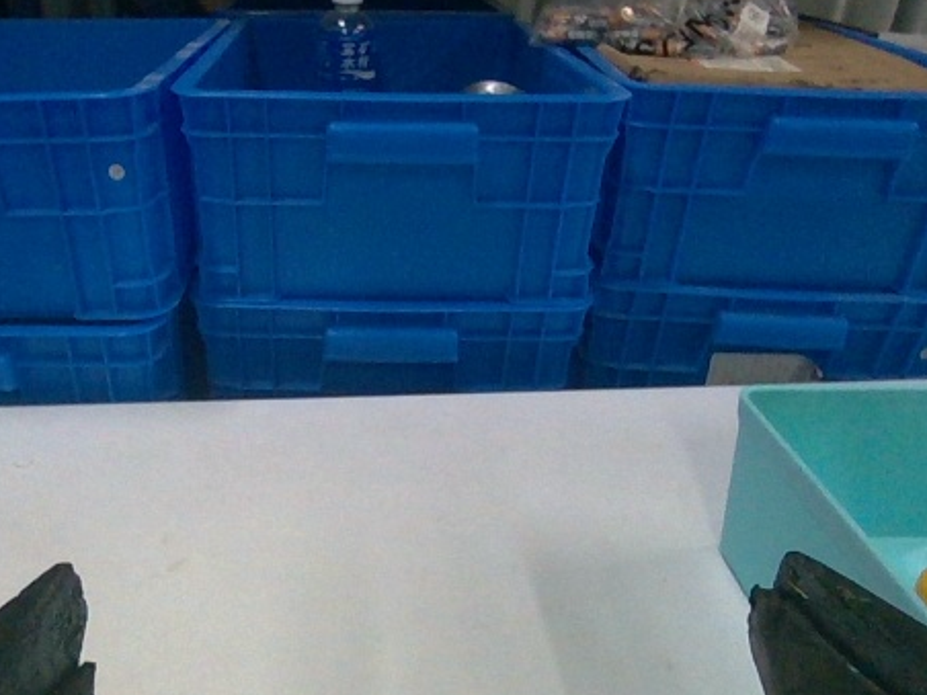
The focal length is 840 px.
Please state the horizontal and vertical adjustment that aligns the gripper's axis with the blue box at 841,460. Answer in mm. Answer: 256 mm to the right, 193 mm down
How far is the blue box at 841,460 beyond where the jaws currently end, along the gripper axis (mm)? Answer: approximately 291 mm
